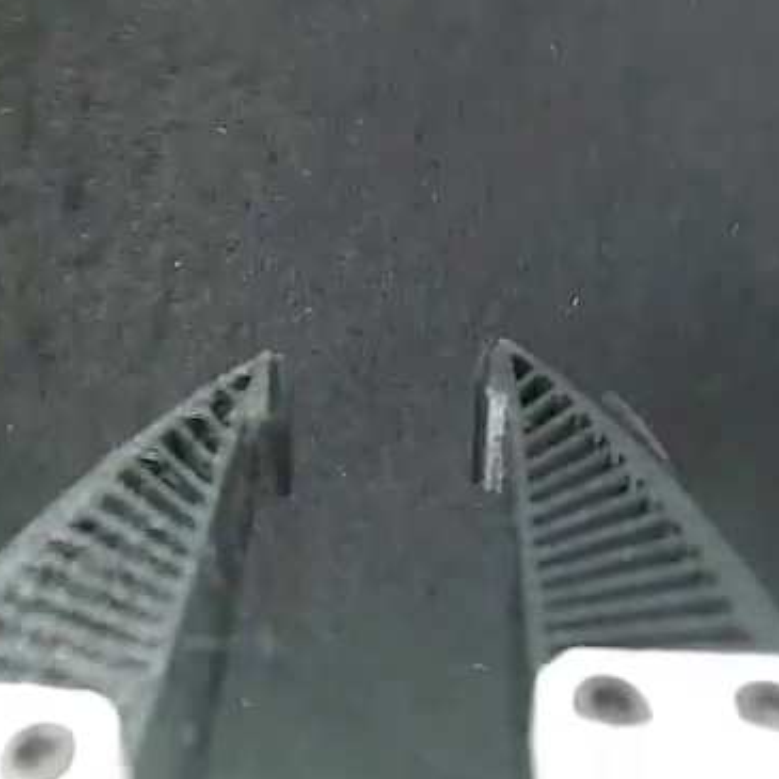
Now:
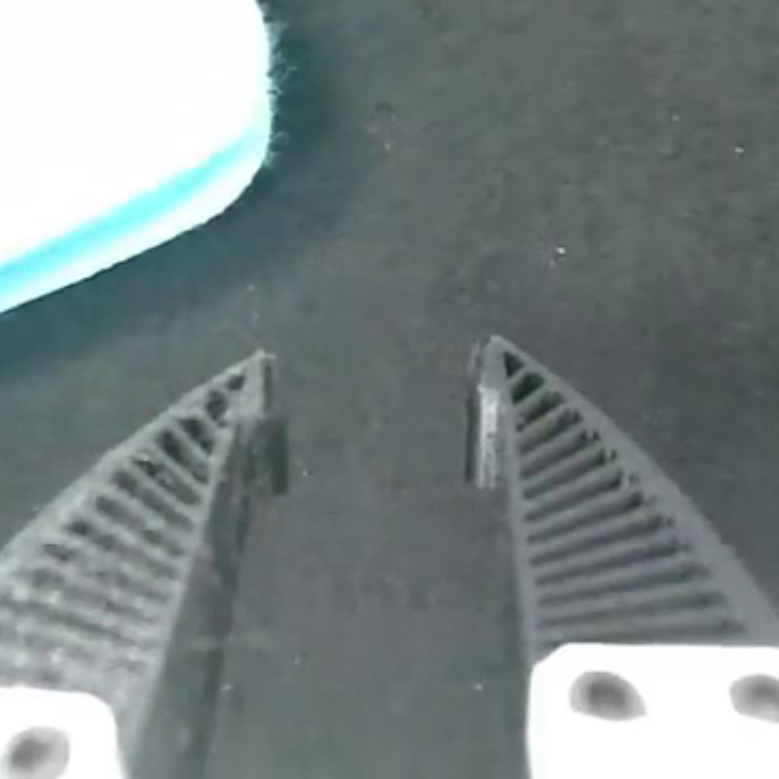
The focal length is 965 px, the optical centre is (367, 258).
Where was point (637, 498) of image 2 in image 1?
on the gripper
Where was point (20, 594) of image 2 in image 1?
on the gripper
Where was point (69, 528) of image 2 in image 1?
on the gripper
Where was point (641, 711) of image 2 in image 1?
on the gripper
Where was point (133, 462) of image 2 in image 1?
on the gripper
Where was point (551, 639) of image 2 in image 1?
on the gripper
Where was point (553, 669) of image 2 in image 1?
on the gripper
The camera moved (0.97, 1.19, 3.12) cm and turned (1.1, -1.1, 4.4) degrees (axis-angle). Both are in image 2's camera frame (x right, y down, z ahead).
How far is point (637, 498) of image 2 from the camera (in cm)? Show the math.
In image 1: it moves with the camera, so can't triangulate
Estimated depth ≈ 10.2 cm
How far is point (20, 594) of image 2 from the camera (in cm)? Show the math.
In image 1: it moves with the camera, so can't triangulate
Estimated depth ≈ 9.1 cm
